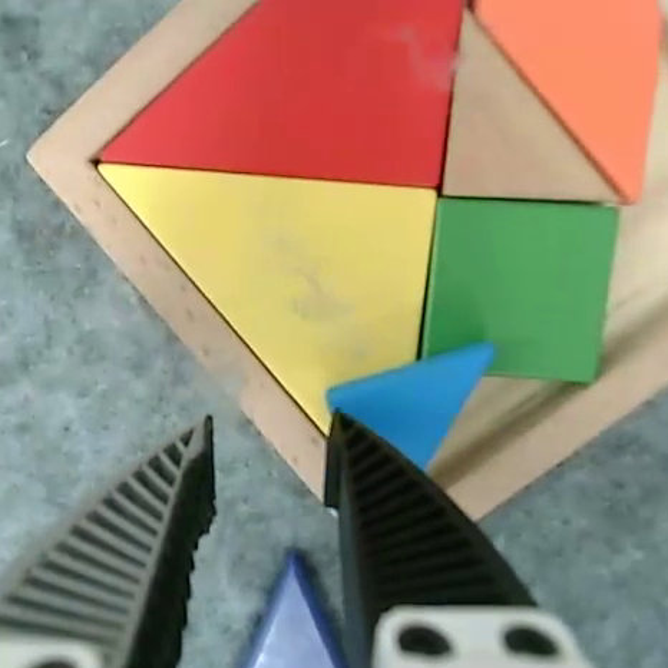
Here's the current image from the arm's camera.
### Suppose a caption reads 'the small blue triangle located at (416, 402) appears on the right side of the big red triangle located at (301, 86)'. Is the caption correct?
yes

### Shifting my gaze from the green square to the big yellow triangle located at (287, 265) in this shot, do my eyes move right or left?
left

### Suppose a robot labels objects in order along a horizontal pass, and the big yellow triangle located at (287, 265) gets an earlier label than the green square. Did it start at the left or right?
left

